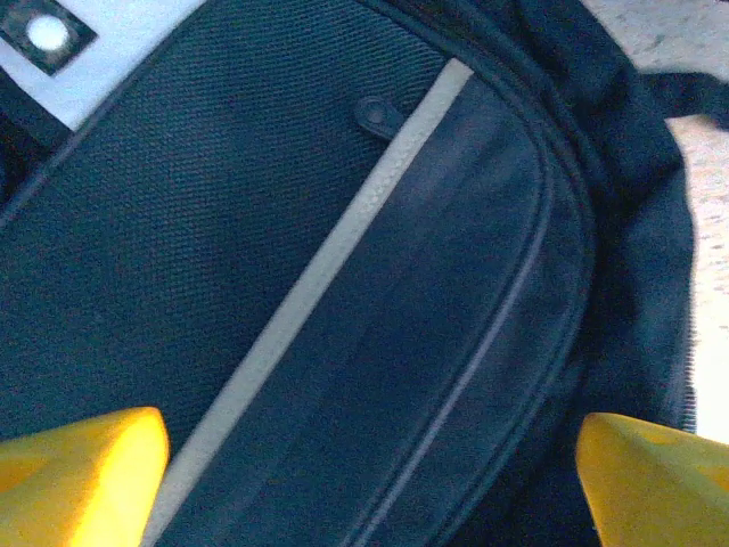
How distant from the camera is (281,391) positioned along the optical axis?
0.460 ft

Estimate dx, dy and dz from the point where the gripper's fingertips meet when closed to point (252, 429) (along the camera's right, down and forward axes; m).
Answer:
(-0.036, 0.015, 0.046)

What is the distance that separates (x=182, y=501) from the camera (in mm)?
137

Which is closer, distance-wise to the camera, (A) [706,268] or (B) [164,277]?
(B) [164,277]

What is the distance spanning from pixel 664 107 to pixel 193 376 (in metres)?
0.235

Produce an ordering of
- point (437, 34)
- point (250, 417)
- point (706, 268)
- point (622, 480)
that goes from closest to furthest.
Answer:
point (622, 480)
point (250, 417)
point (437, 34)
point (706, 268)

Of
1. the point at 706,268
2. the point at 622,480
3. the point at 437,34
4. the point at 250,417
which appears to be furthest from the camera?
the point at 706,268

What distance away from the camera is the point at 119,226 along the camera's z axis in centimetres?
14.4

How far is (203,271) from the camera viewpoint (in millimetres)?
144

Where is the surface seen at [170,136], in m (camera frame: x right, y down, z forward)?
(-0.066, -0.046, 0.150)

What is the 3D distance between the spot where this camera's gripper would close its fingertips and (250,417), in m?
0.060

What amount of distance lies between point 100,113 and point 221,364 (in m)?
0.095

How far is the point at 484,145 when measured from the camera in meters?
0.152

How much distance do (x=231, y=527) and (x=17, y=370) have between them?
0.083 metres

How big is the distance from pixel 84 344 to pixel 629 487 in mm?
149

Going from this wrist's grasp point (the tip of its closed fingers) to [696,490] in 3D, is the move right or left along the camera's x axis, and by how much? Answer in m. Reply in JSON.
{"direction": "right", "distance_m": 0.046}

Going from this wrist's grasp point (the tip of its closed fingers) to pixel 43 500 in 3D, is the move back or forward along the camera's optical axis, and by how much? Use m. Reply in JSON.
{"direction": "back", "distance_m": 0.032}

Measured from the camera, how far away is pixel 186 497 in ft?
0.449

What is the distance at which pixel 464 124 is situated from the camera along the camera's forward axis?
15.2 cm

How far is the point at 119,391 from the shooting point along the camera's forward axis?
138 millimetres

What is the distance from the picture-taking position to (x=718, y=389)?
0.667 feet

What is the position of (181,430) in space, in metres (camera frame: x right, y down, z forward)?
(-0.058, 0.050, 0.139)

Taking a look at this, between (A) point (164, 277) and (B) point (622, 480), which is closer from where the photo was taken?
(B) point (622, 480)

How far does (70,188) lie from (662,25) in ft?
0.873

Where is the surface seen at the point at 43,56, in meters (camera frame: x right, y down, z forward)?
(-0.116, -0.078, 0.159)

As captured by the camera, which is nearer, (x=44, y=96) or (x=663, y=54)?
(x=44, y=96)
